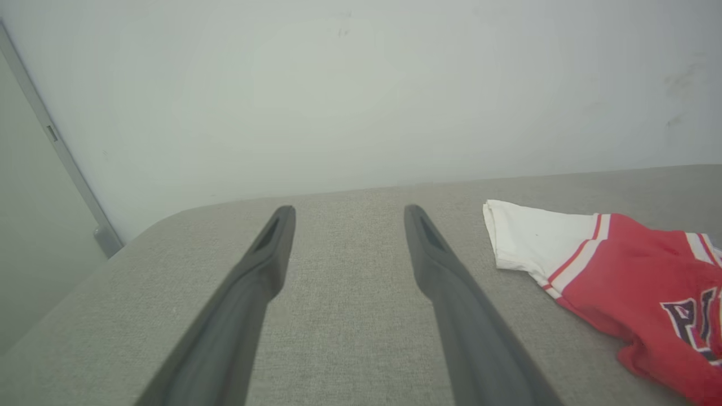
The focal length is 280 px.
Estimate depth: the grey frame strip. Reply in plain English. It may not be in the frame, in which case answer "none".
Somewhere near 0.636 m.
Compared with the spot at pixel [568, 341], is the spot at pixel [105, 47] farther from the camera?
yes
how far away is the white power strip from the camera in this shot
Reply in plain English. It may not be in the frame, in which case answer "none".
none
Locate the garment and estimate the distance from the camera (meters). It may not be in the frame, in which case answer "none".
[609, 265], 0.232 m
